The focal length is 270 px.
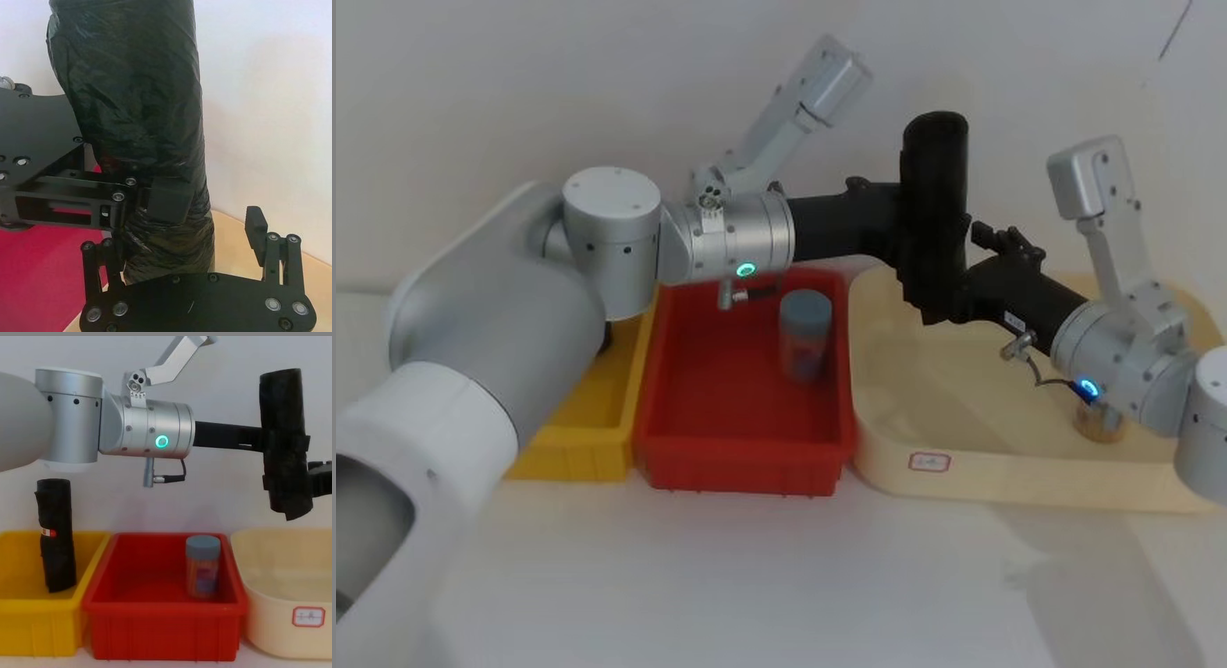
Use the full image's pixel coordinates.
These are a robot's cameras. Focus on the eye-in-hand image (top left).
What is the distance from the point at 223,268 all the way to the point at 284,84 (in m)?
0.247

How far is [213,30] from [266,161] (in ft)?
0.447

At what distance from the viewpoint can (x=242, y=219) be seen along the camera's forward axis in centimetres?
33.0

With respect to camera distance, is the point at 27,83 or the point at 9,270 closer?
the point at 9,270

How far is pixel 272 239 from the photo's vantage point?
0.149 meters

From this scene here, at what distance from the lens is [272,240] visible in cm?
14.8

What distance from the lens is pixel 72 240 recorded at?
371 millimetres

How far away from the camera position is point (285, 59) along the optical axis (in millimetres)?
219

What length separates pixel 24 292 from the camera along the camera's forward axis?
31.2cm

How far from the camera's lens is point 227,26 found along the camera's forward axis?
23.4 centimetres

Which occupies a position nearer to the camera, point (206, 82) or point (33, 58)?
point (206, 82)

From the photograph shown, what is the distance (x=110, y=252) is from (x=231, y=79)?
19.3 centimetres

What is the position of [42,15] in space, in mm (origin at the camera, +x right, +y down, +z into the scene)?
(-164, -201, 366)

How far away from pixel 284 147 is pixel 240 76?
0.079 metres

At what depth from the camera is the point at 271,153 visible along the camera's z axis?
267 mm

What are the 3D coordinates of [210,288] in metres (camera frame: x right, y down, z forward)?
(0.017, 0.048, 0.104)

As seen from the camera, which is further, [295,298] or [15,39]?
[15,39]

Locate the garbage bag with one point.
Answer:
(139, 90)
